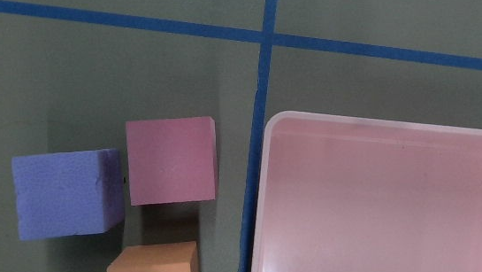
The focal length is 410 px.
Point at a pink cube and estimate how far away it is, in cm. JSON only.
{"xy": [172, 157], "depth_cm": 28.9}
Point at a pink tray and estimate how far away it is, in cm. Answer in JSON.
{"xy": [396, 260], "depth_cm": 36.0}
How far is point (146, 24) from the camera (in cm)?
34.0
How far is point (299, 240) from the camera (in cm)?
35.3
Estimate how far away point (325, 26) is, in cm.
35.2
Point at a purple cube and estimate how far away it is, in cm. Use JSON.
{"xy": [68, 192], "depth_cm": 28.5}
